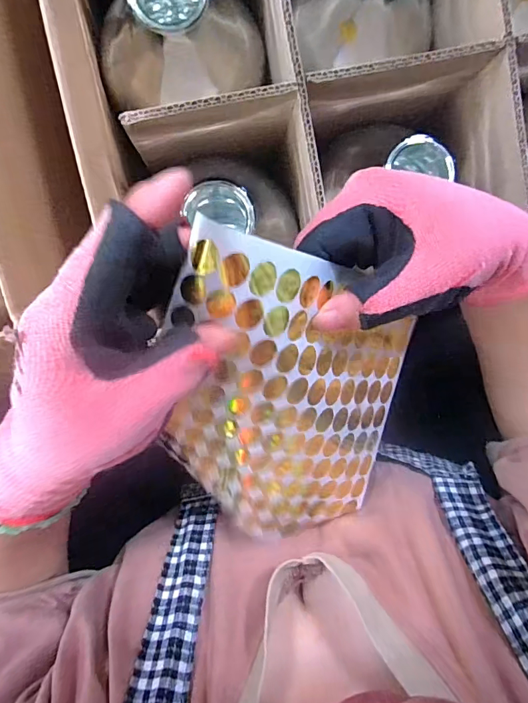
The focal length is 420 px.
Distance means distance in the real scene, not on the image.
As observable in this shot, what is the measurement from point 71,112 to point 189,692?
1.098 ft

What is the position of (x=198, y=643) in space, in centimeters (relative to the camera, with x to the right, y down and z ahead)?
(-3.5, 15.8, 22.9)

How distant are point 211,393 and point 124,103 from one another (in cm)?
27.6

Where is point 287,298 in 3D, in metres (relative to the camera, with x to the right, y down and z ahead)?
(0.010, -0.023, 0.183)

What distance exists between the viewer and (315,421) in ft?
0.732

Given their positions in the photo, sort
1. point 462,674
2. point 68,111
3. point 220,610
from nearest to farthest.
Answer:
point 462,674 → point 220,610 → point 68,111

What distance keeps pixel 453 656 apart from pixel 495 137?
331 mm

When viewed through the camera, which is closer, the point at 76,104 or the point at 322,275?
the point at 322,275

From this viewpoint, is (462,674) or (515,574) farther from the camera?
(515,574)

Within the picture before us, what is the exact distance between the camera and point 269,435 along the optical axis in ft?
0.712

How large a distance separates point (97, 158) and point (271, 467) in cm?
23.1

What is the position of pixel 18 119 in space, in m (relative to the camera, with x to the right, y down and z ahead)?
(-0.193, -0.183, 0.335)

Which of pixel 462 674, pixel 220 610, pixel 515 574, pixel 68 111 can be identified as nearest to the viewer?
pixel 462 674

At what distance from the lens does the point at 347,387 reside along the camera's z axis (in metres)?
0.231

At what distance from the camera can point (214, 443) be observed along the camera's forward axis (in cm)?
22.2

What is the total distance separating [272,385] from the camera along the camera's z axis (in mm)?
200

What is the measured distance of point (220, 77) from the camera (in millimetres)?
330

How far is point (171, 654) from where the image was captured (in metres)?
0.215

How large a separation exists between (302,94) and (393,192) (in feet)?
0.470

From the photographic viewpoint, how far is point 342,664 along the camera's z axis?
227 mm

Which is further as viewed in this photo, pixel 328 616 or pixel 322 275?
pixel 328 616

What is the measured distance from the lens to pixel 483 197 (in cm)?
19.7

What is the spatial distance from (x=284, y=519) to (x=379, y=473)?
0.266 feet
